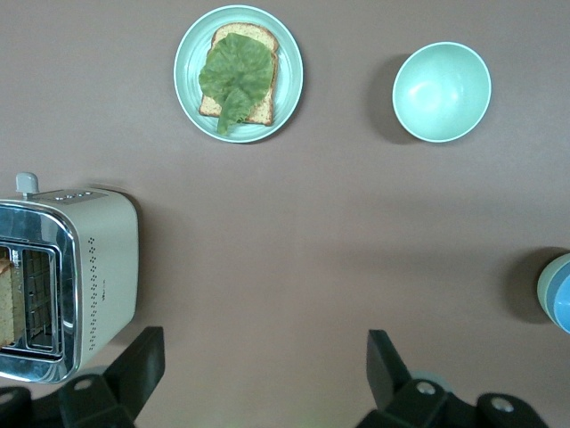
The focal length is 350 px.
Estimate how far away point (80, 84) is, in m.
0.563
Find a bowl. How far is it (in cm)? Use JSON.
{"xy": [442, 85], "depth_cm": 51.5}
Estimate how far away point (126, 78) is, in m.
0.557
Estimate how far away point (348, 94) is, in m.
0.540
